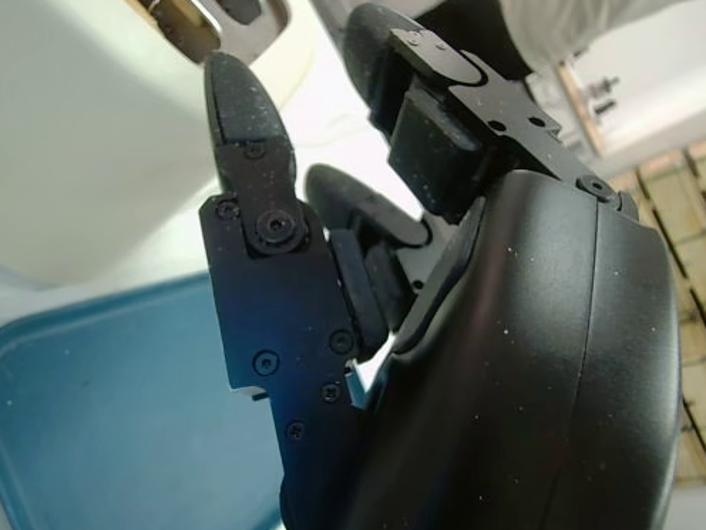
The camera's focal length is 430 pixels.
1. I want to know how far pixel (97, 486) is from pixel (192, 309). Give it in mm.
Approx. 103 mm
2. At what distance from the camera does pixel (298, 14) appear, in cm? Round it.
Approx. 20 cm
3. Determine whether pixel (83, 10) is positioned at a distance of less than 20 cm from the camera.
Yes
